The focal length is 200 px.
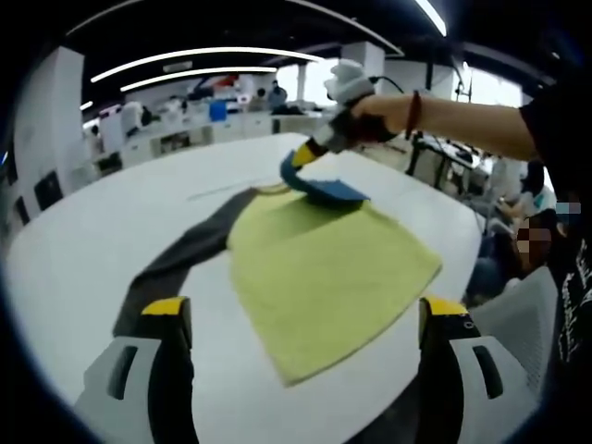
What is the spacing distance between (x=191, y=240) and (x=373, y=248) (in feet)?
1.05

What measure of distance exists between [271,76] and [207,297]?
6.88 m

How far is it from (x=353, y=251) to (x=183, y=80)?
267.30 inches

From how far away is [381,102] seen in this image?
21.8 cm

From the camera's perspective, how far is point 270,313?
222 millimetres

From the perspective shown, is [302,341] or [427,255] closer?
[302,341]

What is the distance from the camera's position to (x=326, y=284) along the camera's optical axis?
264 mm

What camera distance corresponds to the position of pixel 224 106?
6.652 ft

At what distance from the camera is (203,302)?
0.728 feet

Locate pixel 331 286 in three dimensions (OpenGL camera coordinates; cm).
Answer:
(3.9, -9.7, -26.3)

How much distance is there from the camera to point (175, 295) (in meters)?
0.22

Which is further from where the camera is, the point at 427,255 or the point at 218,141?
the point at 218,141

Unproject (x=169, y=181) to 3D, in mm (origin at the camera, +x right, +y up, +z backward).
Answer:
(-449, 118, -542)

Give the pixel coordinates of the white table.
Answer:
(111, 222)

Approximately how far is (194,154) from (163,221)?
58.8 cm

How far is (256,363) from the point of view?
165 mm

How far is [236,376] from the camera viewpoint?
148 mm
